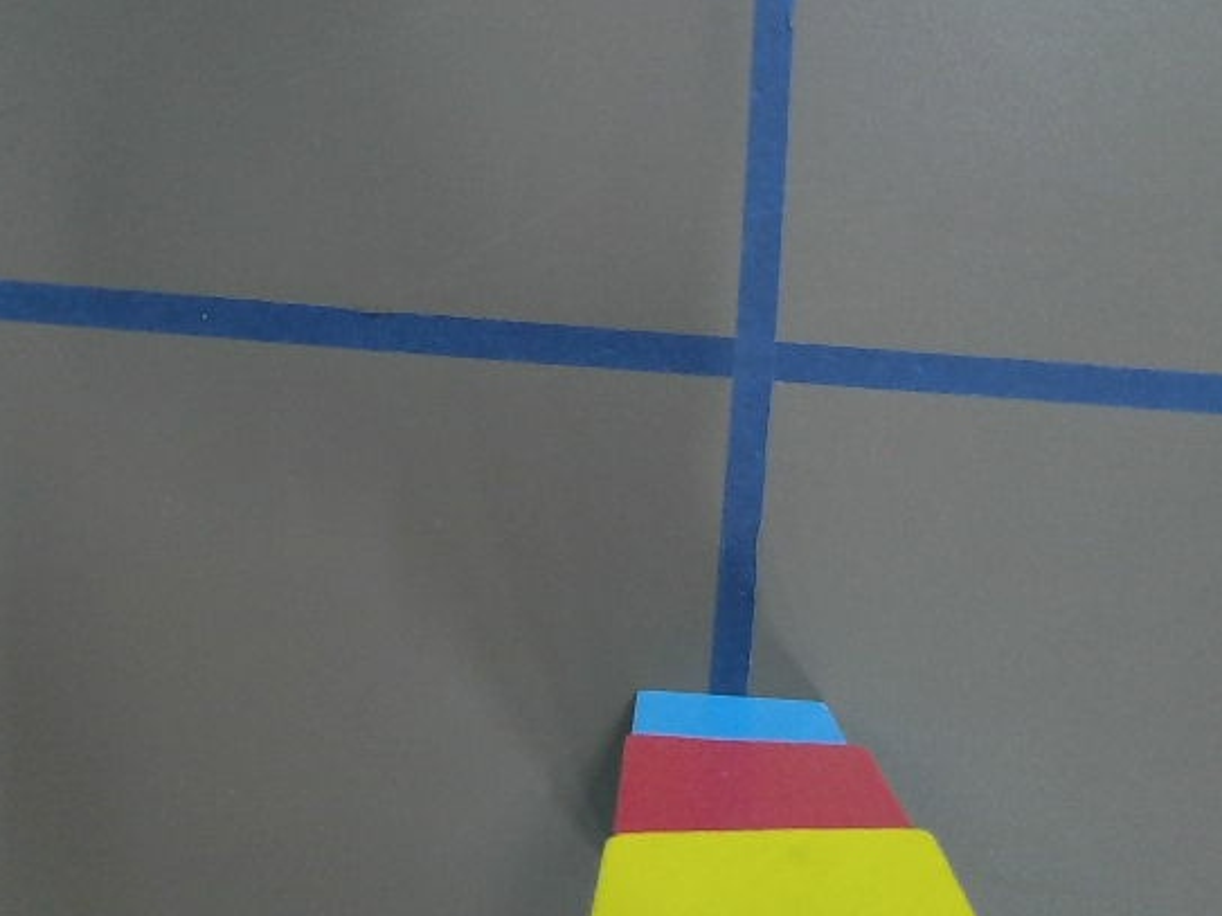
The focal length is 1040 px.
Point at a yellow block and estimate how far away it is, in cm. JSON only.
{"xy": [710, 901], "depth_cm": 14.6}
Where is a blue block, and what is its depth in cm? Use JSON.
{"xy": [714, 716], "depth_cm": 24.7}
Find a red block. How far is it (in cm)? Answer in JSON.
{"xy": [685, 784], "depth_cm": 19.0}
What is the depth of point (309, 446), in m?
0.261
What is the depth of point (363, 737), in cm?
26.4
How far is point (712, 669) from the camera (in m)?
0.265
